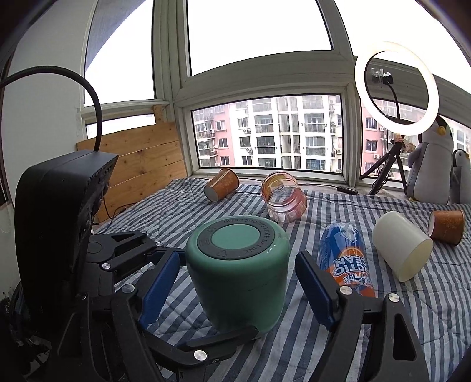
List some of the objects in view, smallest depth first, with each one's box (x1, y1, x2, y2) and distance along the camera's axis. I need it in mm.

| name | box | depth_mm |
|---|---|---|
| blue soda can | [318, 222, 375, 297] | 175 |
| clear pink jar | [261, 172, 307, 222] | 338 |
| brown paper cup | [203, 168, 240, 202] | 490 |

